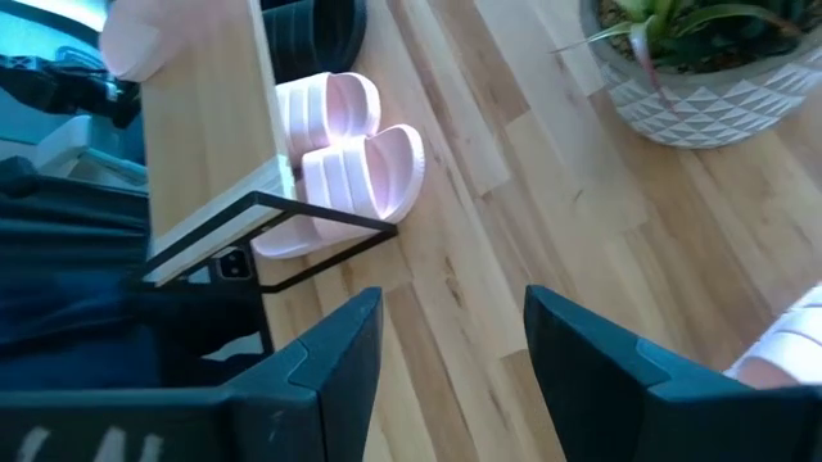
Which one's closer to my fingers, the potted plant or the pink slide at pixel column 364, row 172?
The potted plant

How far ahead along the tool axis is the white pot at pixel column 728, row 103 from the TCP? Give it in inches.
About 5.5 inches

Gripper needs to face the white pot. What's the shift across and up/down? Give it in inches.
Right by 6.3 inches, up by 1.7 inches

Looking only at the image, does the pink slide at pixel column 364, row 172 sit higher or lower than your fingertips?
Higher

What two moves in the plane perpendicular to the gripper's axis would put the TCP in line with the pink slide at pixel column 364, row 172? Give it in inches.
Left by 2.6 inches, down by 1.4 inches

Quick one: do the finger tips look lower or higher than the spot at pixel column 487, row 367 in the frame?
Higher

